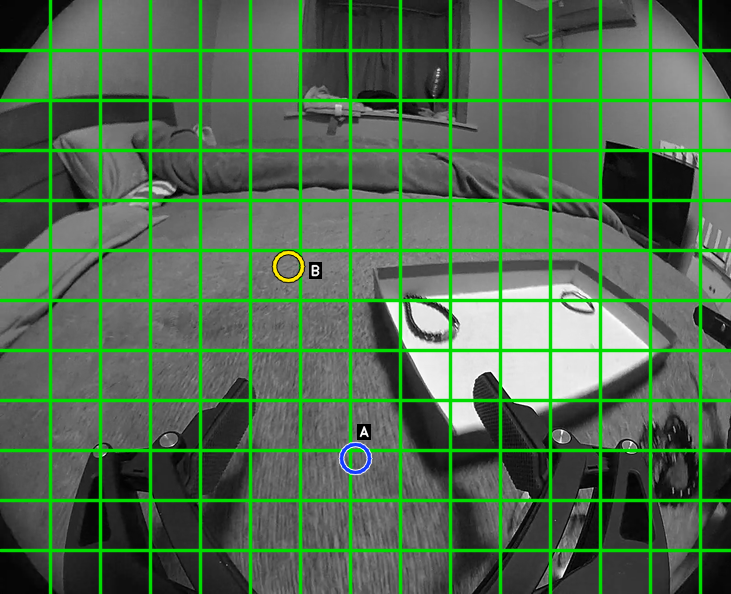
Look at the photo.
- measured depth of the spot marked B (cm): 34.5
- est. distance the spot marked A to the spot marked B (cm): 26.6
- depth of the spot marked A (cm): 12.9
